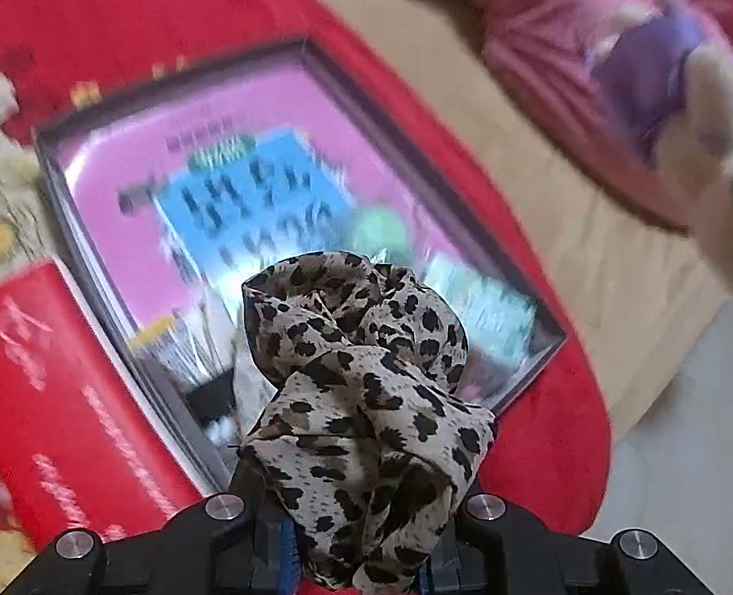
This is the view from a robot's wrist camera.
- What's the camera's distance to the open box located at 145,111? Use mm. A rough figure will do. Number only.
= 307
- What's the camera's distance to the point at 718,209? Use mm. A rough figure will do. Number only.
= 113
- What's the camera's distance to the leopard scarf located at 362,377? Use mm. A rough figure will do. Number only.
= 88
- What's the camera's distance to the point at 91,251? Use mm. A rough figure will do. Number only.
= 264
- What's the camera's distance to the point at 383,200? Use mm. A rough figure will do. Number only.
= 340
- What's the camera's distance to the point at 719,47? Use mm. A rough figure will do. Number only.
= 103
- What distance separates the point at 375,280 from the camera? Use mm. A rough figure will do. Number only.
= 109
